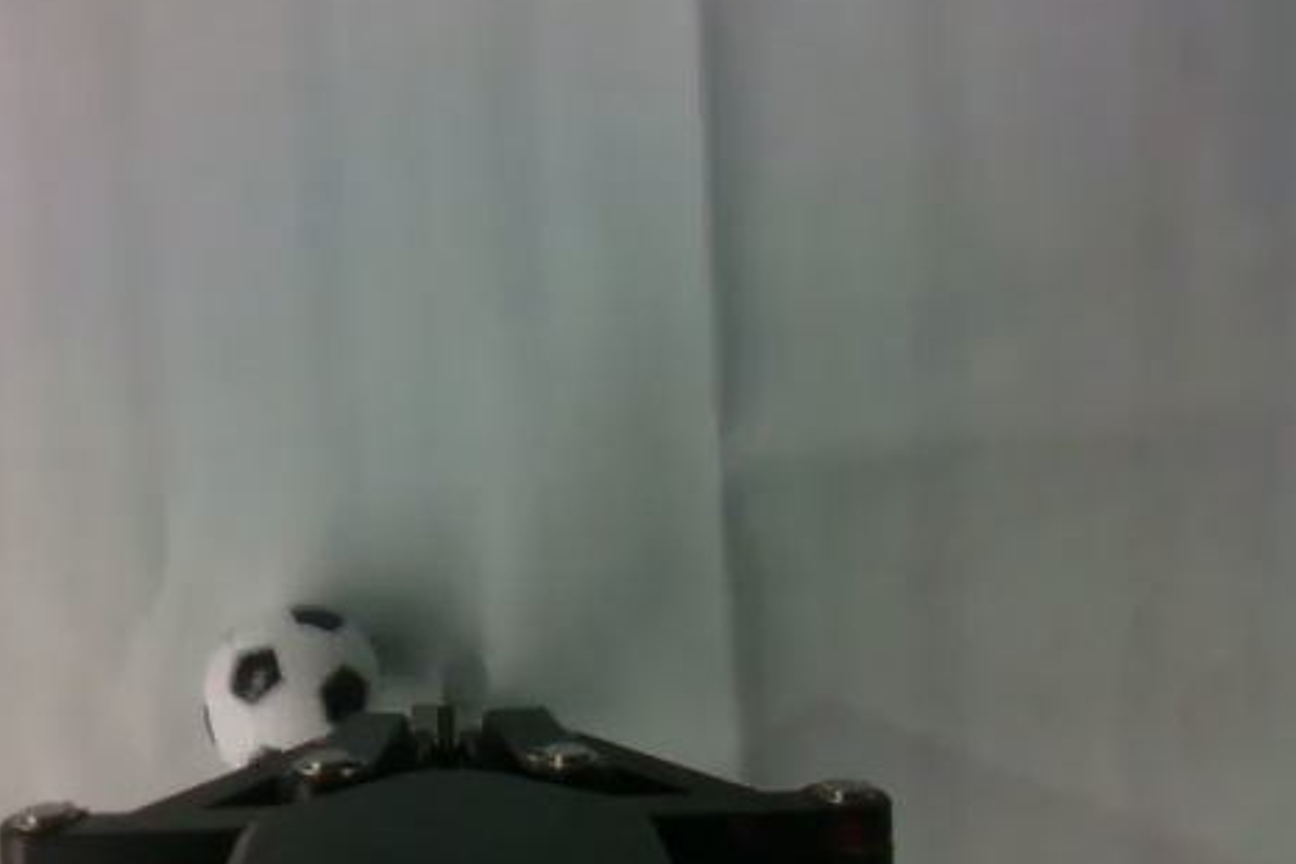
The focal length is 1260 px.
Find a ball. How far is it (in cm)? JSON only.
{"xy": [296, 661], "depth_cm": 24.0}
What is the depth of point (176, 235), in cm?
25.6
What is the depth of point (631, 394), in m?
0.249
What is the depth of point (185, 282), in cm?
25.7
